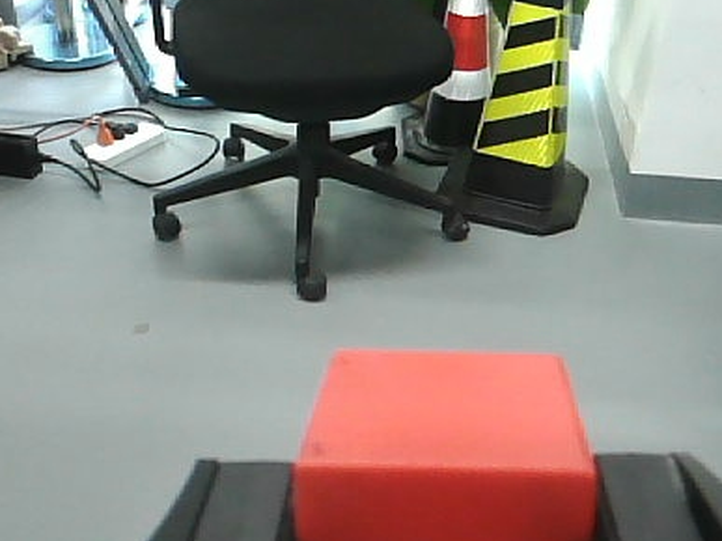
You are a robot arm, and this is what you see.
Where along the depth axis is pixel x=124, y=166, counting from the camera? (in centimetres) Tell me briefly. -> Close to 229 centimetres.
Which is closer to where the photo was taken from, pixel x=702, y=13 or pixel x=491, y=448? Tell me briefly. -> Should be pixel x=491, y=448.
Find the distance between pixel x=403, y=338 and pixel x=202, y=439. (in centimetres) Answer in a sentence. -> My estimate is 43 centimetres.
does pixel x=258, y=321 sit further than 300 centimetres away from the lens -> no
Work out whether pixel x=403, y=338 or pixel x=202, y=439 is the more distant one. Answer in a sentence. -> I think pixel x=403, y=338.
I want to know how far pixel x=58, y=534 is from the camera. (in centimetres) Answer in a sentence. -> It's roughly 132 centimetres from the lens.
